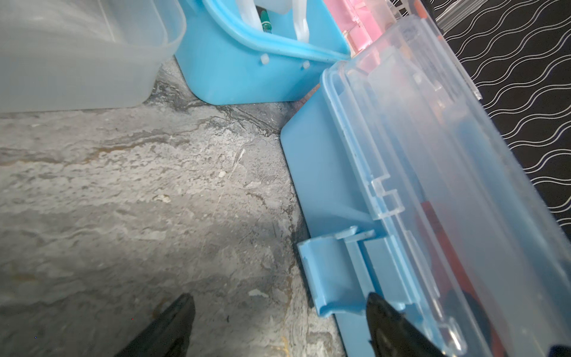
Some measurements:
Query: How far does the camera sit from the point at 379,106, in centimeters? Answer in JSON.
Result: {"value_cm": 12.3}
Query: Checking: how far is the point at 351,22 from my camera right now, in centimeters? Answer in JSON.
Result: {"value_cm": 30.5}
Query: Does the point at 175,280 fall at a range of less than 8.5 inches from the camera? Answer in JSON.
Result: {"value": true}
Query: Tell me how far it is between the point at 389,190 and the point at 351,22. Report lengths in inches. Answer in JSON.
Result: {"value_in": 11.7}
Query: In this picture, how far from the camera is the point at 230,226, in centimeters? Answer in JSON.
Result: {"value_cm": 13.4}
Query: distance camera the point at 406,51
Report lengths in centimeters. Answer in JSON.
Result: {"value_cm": 11.7}
